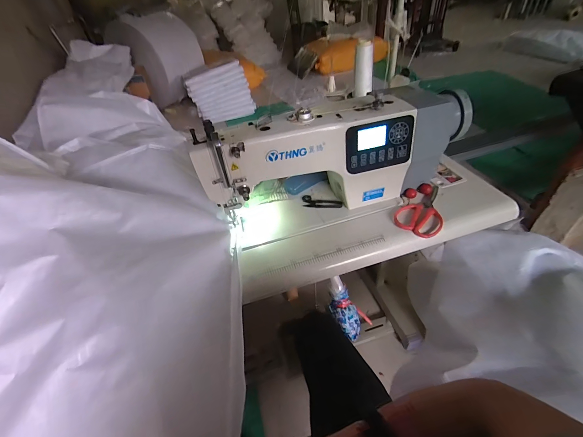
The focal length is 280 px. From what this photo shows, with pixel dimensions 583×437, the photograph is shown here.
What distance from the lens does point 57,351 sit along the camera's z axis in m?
0.433

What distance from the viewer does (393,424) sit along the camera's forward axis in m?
0.320

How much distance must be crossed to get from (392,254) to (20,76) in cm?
272.6

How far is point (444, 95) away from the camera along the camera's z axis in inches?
25.88

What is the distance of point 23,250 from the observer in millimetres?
502

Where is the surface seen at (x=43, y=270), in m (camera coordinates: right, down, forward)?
(-0.450, 0.095, 0.505)

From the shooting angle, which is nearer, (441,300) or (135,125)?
(441,300)

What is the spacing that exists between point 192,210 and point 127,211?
137mm

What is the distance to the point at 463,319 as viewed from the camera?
0.723m

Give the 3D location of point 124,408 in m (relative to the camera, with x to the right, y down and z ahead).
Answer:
(-0.249, 0.284, 0.417)

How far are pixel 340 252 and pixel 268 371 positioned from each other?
789mm

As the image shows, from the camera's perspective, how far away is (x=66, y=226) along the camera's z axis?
0.552 m

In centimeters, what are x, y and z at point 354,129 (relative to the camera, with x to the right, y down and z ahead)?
(12.7, -17.8, 55.6)

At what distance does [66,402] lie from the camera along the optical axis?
1.388ft

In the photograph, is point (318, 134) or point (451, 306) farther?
point (451, 306)

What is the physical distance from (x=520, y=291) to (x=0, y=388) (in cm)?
108.6

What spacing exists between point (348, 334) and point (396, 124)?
0.523 metres

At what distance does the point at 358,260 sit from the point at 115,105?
1.452 metres

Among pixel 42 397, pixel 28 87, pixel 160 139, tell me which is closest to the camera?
pixel 42 397

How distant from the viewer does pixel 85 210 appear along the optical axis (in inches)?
22.65

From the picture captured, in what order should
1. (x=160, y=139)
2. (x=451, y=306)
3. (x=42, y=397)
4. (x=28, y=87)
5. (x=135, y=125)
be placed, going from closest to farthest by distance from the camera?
(x=42, y=397)
(x=451, y=306)
(x=160, y=139)
(x=135, y=125)
(x=28, y=87)

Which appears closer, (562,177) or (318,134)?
(318,134)

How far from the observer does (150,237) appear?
2.030ft
